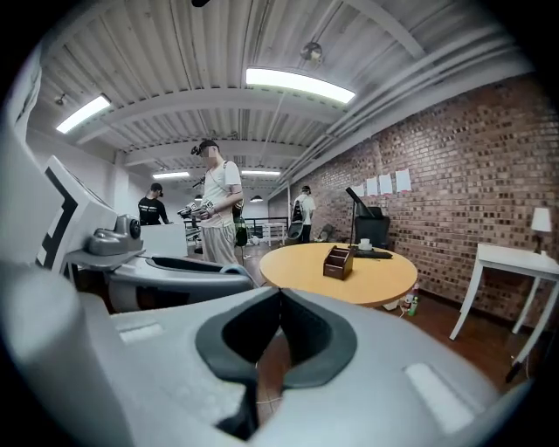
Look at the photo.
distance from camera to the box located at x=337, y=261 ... 0.6 m
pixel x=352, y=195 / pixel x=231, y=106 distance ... 2.1 m
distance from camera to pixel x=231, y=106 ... 1.5 m
